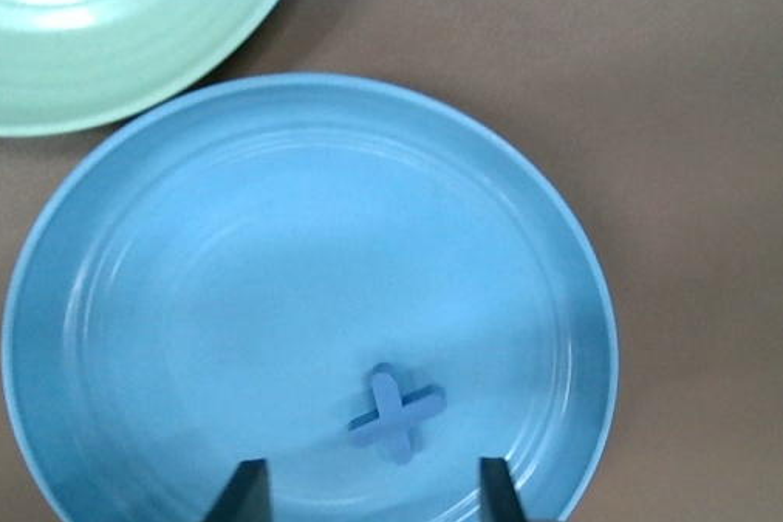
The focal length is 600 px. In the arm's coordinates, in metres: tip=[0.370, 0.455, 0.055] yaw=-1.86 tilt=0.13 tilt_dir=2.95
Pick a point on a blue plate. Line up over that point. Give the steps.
Blue plate: at (308, 271)
Going straight down, the gripper lands at: (379, 398)
Error right in the image ≈ -0.023 m
Error up in the image ≈ 0.047 m
Image right, in the arm's axes = (cos(yaw), sin(yaw)) = (cos(-1.86), sin(-1.86)) = (-0.285, -0.958)
Image up, in the arm's axes = (-sin(yaw), cos(yaw)) = (0.958, -0.285)
Move = error right × image right + error up × image up = -0.023 × (-0.285, -0.958) + 0.047 × (0.958, -0.285) = (0.052, 0.009) m
Target = tip + move = (0.370, 0.455) + (0.052, 0.009) = (0.422, 0.464) m
Distance to move = √(0.052² + 0.009²) = 0.053 m
Already lined up (within 0.02 m)? 0.053 ≥ 0.02, so no
